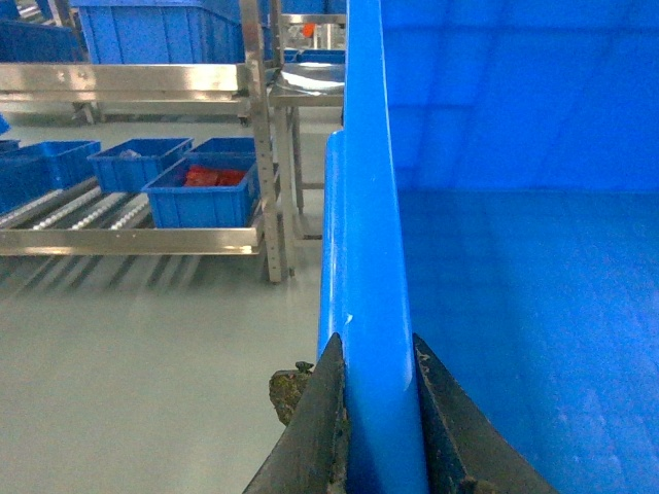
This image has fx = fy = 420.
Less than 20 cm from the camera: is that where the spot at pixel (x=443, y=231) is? nope
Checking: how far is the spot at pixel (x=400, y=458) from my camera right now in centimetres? About 7.6 cm from the camera.
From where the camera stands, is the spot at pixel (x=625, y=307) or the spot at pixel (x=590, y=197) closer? The spot at pixel (x=625, y=307) is in front.
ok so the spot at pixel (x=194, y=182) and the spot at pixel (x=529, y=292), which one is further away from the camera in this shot The spot at pixel (x=194, y=182) is the more distant one.
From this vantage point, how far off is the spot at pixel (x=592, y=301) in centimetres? The spot at pixel (x=592, y=301) sits about 27.9 cm away.
